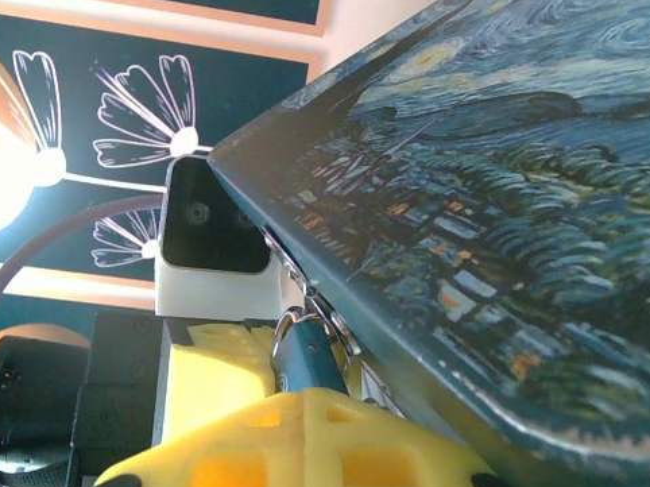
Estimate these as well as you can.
The camera depth at the spot at (139, 255) is 67.7 cm.
Ranking the spot at (209, 228) and the spot at (291, 221) by depth, the farther comes out as the spot at (209, 228).
Checking the spot at (398, 449) against the spot at (89, 2), the farther from the camera turns out to be the spot at (89, 2).
Measured in 3D, the distance from the spot at (398, 449) to the spot at (139, 255) is 65.5 cm.
